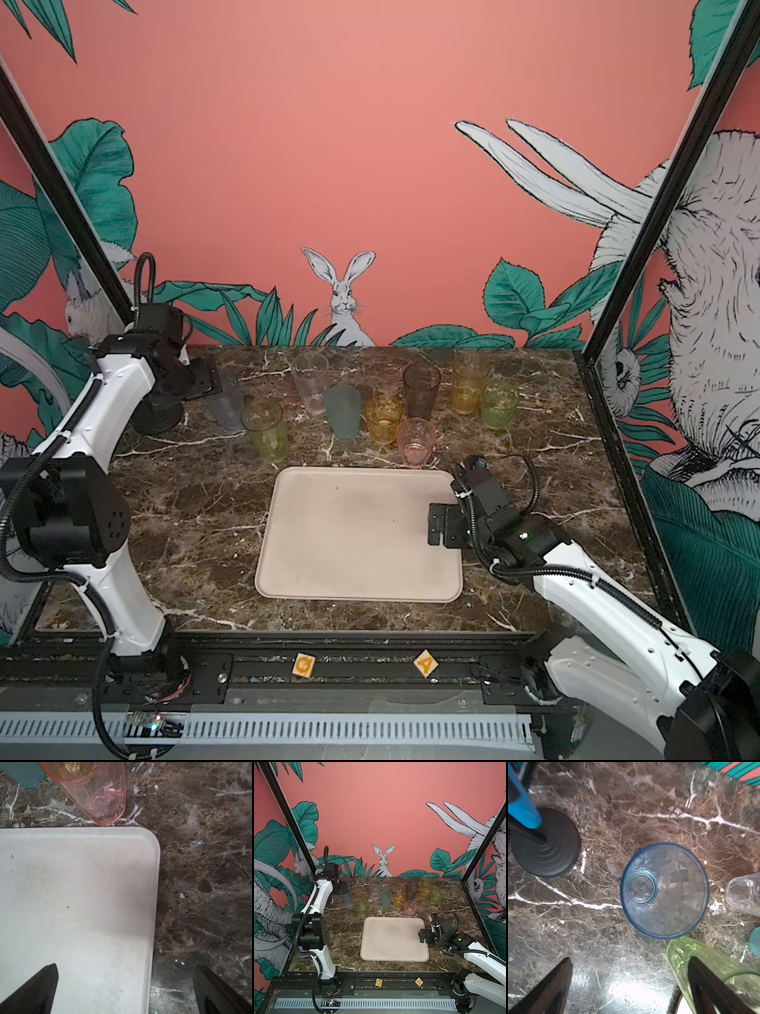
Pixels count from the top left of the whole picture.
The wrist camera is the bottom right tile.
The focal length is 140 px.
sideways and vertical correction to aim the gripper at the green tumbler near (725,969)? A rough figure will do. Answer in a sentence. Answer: The in-plane displacement between the gripper axis and the green tumbler near (725,969) amounts to 10 centimetres right and 5 centimetres down.
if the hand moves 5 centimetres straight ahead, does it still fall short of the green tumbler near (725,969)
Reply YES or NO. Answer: NO
